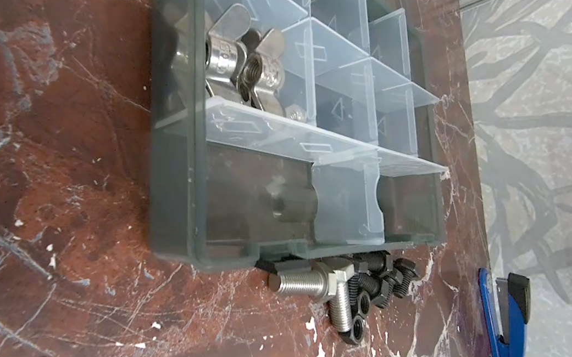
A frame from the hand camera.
<question>Order the spot at pixel <225, 197> and the spot at pixel <523, 20> by distance to the camera: which is closest? Answer in a sentence.</question>
<answer>Of the two, the spot at pixel <225, 197> and the spot at pixel <523, 20>, the one nearest the camera is the spot at pixel <225, 197>.</answer>
<question>The spot at pixel <531, 54> closer than 0.9 m to the lens? Answer yes or no.</question>
<answer>yes</answer>
<question>What distance is the spot at pixel <264, 45> from the camera at? No need to be exact. Answer in a sentence.</question>
<answer>From the viewpoint of this photo, the spot at pixel <264, 45> is 0.21 m away.</answer>
<question>Calculate the distance from the spot at pixel <523, 20> to the spot at pixel <44, 7>. No need to be exact. Answer in a sentence.</question>
<answer>The 3D distance between the spot at pixel <523, 20> and the spot at pixel <44, 7> comes to 0.81 m.</answer>
<question>What distance is the spot at pixel <199, 152> from the camera at? No need to be exact. Answer in a sentence.</question>
<answer>Looking through the camera, the spot at pixel <199, 152> is about 0.16 m away.</answer>
<question>From the camera, how far is the spot at pixel <44, 7>? No need to be exact. Answer in a sentence.</question>
<answer>The camera sees the spot at pixel <44, 7> at a depth of 0.15 m.</answer>
